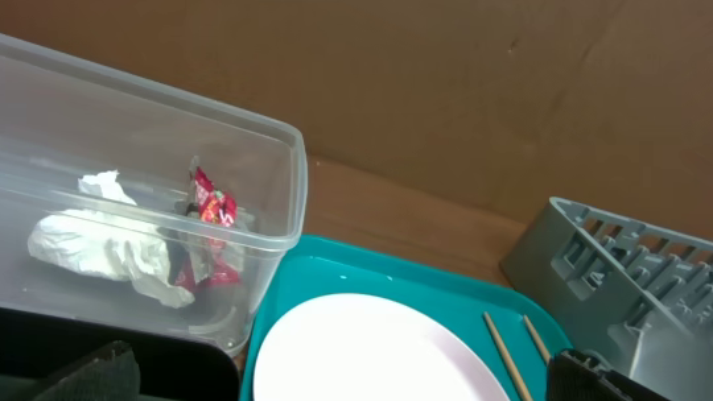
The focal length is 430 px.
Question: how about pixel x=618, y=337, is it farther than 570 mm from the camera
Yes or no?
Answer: no

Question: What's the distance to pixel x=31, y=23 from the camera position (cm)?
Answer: 51.7

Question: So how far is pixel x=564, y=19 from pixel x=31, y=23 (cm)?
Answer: 65.9

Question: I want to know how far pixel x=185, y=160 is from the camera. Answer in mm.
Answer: 384

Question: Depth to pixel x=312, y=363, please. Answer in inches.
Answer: 11.3

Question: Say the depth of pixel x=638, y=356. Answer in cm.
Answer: 36.3

